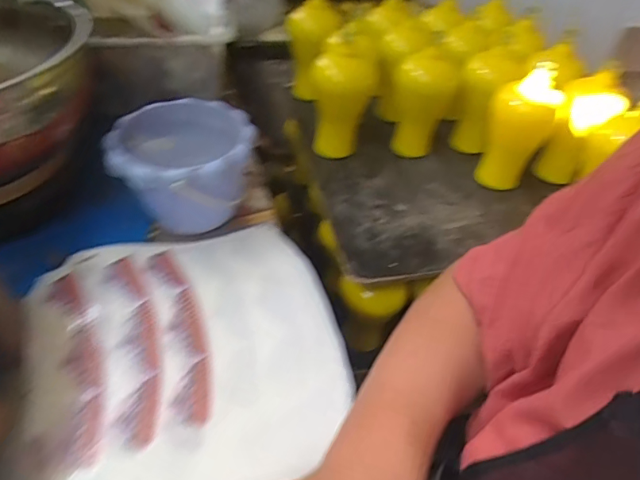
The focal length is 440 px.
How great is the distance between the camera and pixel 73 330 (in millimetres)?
434

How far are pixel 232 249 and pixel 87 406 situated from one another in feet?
0.696

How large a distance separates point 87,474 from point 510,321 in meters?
0.339

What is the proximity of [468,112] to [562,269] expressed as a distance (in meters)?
0.756

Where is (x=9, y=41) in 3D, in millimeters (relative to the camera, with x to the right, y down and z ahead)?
(-381, -243, 546)

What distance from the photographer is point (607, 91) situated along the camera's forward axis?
0.702 m

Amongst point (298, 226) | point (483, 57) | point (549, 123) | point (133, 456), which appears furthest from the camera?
point (298, 226)

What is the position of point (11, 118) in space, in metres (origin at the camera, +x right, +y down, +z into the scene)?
(-0.277, -0.110, 0.400)

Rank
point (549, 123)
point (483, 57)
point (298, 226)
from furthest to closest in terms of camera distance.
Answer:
1. point (298, 226)
2. point (483, 57)
3. point (549, 123)

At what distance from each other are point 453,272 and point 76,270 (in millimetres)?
388

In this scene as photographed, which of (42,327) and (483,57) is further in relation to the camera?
(483,57)

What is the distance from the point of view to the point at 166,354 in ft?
1.400

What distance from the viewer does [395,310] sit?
2.255 feet

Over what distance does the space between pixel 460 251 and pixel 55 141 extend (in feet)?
1.769

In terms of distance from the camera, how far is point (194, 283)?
48.0cm

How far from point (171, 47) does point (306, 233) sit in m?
0.564

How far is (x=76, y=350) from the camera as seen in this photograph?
42.2 cm

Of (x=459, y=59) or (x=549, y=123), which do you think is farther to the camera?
(x=459, y=59)

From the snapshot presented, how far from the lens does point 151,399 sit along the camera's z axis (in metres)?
0.396

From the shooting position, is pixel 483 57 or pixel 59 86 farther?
pixel 483 57

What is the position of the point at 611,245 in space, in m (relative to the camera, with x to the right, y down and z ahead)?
(0.136, 0.002, 0.208)

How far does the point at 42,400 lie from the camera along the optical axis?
384 mm

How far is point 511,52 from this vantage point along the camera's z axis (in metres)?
0.800
